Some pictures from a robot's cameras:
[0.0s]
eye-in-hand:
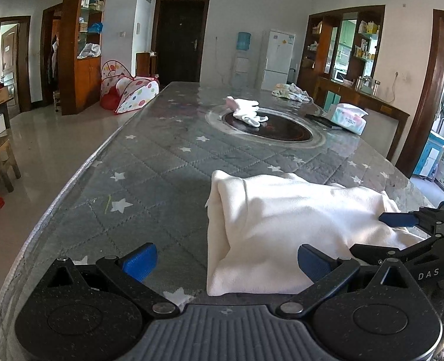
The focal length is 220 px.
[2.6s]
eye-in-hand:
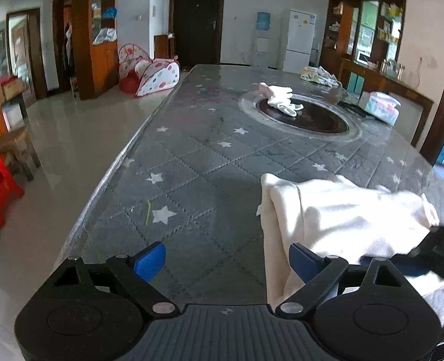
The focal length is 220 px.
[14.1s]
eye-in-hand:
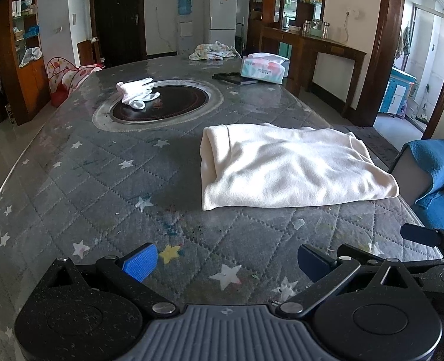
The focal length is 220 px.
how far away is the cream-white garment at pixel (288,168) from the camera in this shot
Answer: approx. 258 millimeters
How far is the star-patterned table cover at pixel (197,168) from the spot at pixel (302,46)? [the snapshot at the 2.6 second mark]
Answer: approx. 4079 millimeters
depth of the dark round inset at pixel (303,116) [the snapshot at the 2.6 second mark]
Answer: approx. 480 millimeters
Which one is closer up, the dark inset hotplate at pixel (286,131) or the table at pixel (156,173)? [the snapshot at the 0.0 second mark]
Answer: the table
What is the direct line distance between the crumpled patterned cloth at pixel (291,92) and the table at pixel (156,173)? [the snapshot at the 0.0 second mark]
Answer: approx. 854 millimeters
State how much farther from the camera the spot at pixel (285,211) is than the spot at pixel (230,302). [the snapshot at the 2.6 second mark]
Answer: approx. 48 millimeters
